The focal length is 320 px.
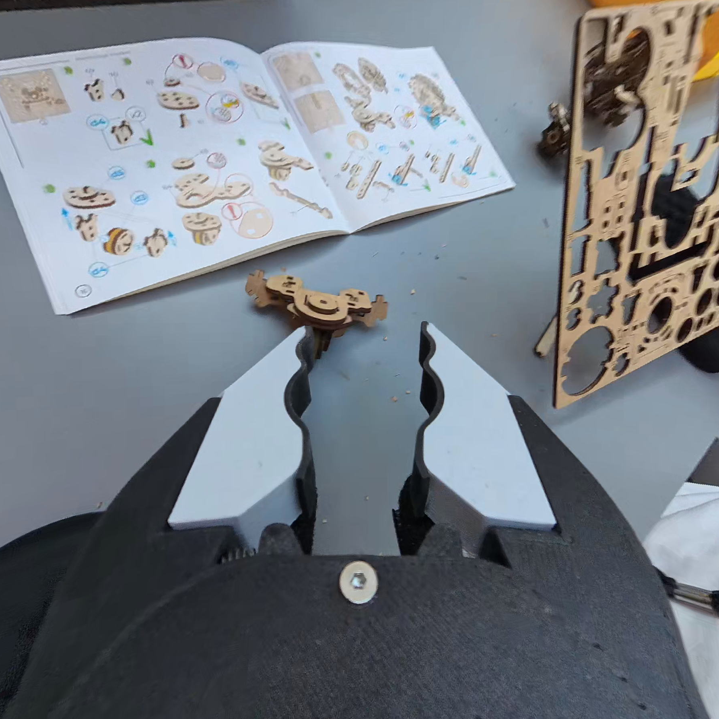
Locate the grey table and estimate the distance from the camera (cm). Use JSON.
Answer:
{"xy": [108, 367], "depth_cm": 15.1}

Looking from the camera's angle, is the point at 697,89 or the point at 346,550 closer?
the point at 346,550

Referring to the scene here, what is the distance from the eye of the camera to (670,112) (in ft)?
0.47

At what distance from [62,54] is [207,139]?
8.4 centimetres

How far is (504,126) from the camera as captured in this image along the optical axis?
27.3 cm

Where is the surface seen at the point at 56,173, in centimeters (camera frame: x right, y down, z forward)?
(-14.8, -9.2, 16.4)

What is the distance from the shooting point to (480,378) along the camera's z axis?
0.10 m

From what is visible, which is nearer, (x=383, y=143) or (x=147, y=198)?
(x=147, y=198)

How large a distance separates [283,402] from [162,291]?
117 millimetres

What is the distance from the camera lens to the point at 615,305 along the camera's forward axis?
0.18 m

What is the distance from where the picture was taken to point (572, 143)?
133 millimetres

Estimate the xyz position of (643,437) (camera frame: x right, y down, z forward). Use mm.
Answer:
(207, 56, 229)

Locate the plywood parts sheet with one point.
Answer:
(651, 204)

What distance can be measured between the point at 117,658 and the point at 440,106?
33.6cm

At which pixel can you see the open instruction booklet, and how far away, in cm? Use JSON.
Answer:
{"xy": [200, 159], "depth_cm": 17.9}

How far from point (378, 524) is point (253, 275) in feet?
0.47

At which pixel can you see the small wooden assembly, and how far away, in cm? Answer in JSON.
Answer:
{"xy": [317, 303], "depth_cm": 16.0}

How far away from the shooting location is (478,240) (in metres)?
0.23

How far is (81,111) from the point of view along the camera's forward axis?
17.2 cm

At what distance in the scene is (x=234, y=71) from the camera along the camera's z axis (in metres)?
0.20
